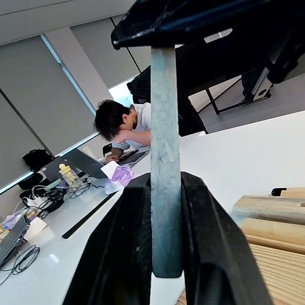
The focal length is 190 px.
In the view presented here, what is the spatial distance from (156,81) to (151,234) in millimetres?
66

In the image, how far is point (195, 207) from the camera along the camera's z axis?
6.3 centimetres

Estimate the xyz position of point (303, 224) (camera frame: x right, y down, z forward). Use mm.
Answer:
(189, 90, 229)

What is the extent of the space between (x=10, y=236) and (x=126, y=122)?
0.754 meters

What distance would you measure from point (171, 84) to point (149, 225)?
0.200 feet

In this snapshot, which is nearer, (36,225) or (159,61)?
(159,61)

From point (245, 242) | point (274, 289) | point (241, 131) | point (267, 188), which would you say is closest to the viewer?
point (245, 242)

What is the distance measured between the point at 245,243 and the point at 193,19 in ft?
0.286

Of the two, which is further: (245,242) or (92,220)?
(92,220)

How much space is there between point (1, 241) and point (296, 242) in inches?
42.29

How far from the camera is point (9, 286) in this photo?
0.528m

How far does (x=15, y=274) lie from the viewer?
0.571m

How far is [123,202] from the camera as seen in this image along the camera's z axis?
6.9 cm

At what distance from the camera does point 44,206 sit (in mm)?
1040

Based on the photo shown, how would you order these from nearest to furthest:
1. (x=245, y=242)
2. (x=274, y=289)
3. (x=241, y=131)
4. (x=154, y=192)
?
(x=245, y=242) < (x=154, y=192) < (x=274, y=289) < (x=241, y=131)

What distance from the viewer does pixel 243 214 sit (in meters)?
0.298

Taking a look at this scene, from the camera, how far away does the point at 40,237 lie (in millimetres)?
743

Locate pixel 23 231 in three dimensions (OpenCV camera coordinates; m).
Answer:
(-0.464, 0.285, 0.697)

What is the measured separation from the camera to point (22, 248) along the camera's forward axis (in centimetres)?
73.0

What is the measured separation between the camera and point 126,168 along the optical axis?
828 millimetres

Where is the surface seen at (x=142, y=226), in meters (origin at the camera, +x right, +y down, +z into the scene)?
(-0.003, 0.024, 0.060)

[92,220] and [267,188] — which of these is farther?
[92,220]

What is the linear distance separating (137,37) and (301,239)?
256 mm
